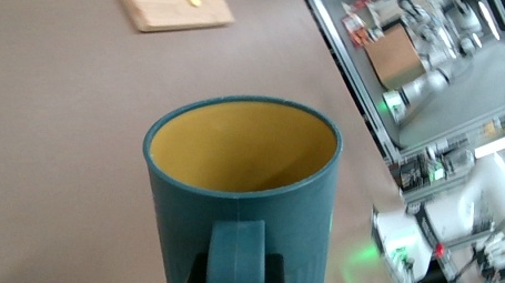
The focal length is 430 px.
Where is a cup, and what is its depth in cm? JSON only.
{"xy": [243, 167], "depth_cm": 21.1}
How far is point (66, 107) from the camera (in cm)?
39.3
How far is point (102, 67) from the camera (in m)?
0.464
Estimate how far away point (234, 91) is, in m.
0.756
